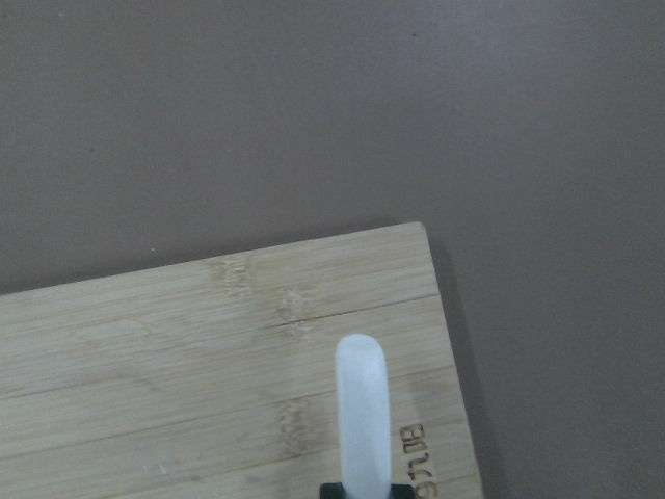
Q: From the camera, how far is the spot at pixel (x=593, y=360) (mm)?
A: About 227 millimeters
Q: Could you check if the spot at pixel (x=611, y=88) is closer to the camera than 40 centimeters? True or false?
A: True
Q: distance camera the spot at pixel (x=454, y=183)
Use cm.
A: About 23.6 centimeters
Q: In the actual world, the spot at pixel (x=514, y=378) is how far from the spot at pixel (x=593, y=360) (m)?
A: About 0.040 meters
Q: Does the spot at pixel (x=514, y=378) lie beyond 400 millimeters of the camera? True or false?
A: False
